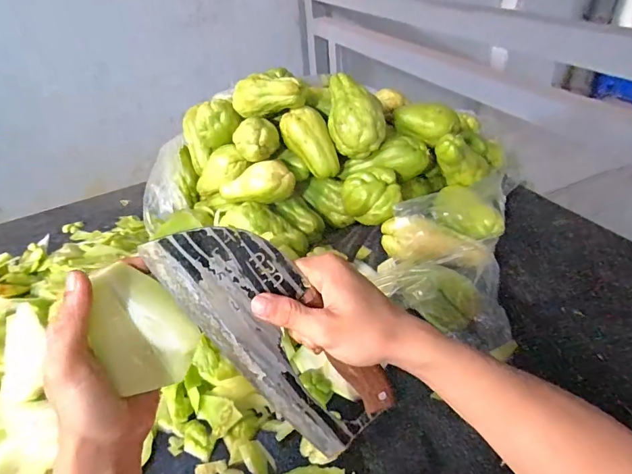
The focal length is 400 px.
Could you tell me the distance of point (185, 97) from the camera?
4.790 feet

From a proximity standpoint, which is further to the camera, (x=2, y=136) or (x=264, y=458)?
(x=2, y=136)

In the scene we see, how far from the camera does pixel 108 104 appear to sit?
140.2cm

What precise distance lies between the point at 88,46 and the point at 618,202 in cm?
151.7

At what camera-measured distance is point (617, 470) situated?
27.5 cm

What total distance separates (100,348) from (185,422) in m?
0.19

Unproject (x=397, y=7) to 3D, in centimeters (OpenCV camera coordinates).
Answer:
(21.6, -61.3, 107.5)

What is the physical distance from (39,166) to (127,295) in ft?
4.64

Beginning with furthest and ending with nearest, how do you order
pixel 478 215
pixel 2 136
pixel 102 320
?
pixel 2 136
pixel 478 215
pixel 102 320

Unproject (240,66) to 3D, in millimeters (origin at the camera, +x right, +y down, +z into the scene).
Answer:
(-280, -630, 1466)

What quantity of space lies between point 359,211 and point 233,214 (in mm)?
178

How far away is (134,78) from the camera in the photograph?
1.39 m

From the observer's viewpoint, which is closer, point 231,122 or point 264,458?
point 264,458

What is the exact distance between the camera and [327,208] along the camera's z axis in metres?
0.62

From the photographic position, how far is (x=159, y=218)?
565 mm

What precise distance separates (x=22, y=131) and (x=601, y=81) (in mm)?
1582

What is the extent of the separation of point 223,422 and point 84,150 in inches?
54.44

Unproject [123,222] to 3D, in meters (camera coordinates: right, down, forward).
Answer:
(-0.328, -0.025, 0.669)

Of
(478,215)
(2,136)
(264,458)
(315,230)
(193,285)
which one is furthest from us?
(2,136)

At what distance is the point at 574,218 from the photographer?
1.897 ft

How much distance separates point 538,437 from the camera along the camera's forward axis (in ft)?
0.95

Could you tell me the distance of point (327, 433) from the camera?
0.33 m
